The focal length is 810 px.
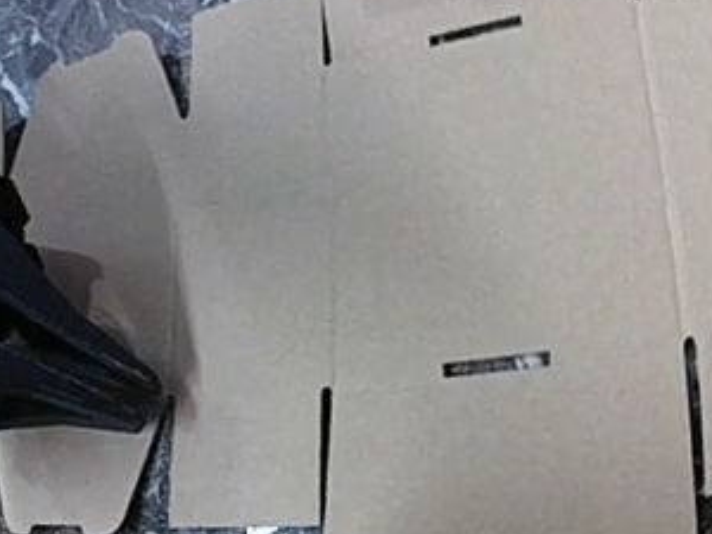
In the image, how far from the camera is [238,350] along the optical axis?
0.833ft

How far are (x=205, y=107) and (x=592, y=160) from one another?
14.4cm

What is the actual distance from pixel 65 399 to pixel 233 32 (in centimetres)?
14.5

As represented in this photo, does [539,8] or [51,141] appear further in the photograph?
[51,141]

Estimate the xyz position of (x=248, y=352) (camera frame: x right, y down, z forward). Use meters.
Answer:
(-0.034, 0.026, 0.252)

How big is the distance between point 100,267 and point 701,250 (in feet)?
0.685

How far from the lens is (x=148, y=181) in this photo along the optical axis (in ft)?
0.970

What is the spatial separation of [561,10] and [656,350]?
0.353 ft

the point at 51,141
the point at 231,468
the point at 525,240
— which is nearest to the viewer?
the point at 525,240

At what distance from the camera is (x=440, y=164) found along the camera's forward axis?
9.47 inches

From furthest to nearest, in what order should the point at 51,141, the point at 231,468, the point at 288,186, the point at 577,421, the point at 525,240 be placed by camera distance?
the point at 51,141 > the point at 288,186 > the point at 231,468 > the point at 525,240 > the point at 577,421

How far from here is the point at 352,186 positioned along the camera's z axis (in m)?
0.253

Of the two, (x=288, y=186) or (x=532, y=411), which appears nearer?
(x=532, y=411)

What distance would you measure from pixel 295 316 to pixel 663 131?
4.76 inches

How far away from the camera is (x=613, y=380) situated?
0.199 meters

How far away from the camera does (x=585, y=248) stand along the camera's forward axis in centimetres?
21.3

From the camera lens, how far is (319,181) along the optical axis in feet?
0.850

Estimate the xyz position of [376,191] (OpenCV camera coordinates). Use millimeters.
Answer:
(6, -23, 248)

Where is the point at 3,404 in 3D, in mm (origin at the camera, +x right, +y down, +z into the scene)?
(-120, 43, 255)

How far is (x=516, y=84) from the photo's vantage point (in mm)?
237

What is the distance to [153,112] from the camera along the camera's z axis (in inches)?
12.04

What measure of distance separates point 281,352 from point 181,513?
0.060 meters

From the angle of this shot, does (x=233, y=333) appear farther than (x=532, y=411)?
Yes
